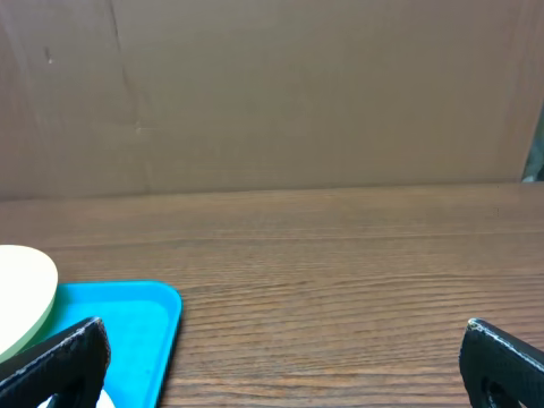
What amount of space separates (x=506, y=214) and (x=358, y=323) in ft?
1.070

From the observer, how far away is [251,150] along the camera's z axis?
59.5 cm

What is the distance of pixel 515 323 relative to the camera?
0.328 m

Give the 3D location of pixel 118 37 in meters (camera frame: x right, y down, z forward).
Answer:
(-0.213, -0.231, 0.514)

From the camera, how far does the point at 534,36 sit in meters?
0.518

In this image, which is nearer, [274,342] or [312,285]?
[274,342]

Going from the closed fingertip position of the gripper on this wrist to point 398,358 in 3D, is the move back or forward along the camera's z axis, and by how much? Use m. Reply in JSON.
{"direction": "forward", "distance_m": 0.205}

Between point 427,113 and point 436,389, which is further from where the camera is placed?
point 427,113

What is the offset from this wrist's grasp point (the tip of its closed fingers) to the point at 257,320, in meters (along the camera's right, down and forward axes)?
(-0.016, 0.075, 0.253)

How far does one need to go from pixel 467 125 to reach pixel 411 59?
0.146 meters

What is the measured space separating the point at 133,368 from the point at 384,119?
47.9 centimetres

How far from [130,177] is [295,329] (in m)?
0.409

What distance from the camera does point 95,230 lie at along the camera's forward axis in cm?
52.0

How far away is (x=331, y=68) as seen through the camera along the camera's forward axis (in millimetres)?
537

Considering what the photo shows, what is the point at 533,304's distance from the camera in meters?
0.349

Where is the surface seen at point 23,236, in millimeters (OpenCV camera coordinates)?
(-344, 45, 515)

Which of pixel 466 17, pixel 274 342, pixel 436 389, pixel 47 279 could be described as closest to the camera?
pixel 436 389

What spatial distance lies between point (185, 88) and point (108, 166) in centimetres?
18.5

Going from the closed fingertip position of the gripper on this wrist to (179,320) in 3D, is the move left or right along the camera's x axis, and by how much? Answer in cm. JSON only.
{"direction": "left", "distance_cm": 8.6}

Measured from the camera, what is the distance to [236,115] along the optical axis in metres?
0.568

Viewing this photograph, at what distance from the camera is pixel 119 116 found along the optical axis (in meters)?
0.566

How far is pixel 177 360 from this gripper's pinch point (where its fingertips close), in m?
0.249

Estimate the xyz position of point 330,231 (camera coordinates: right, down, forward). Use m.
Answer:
(0.078, 0.037, 0.490)

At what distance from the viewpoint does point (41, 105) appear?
1.825 ft

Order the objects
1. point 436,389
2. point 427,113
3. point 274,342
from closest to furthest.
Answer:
point 436,389, point 274,342, point 427,113

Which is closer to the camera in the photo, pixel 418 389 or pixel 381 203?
pixel 418 389

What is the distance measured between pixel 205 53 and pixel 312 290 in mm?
363
